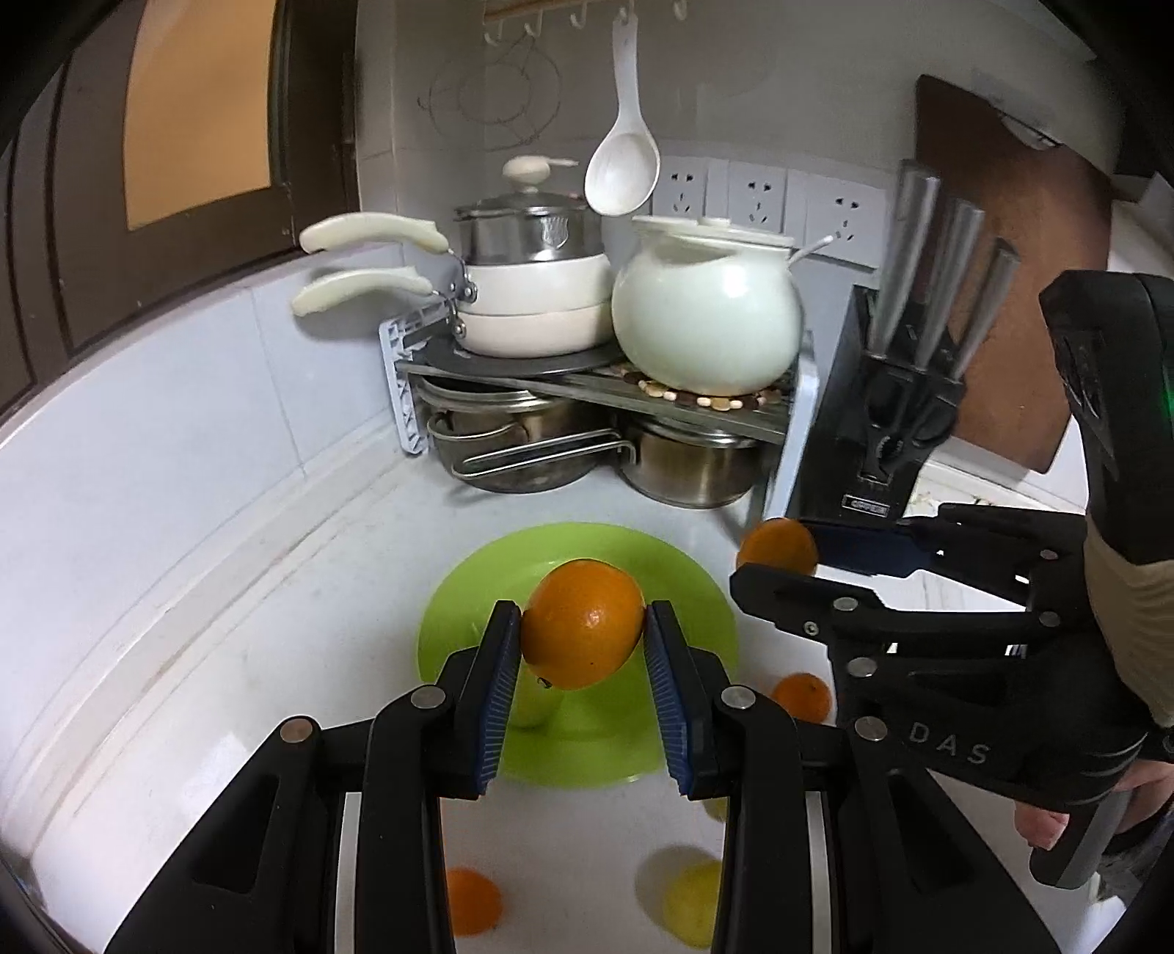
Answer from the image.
Which sits further from the lens, the green plate or the orange at pixel (585, 614)?
The green plate.
From this vantage point, how far off is the pale yellow-green fruit at pixel (536, 700)? A rough figure will do.
24 cm.
Work out how far the black knife block is from the camera's viewpoint. A rough figure will do.
31 cm.
How wide do my fingers need to spread to hold the orange at pixel (585, 614)? A rough figure will do.
3 cm.
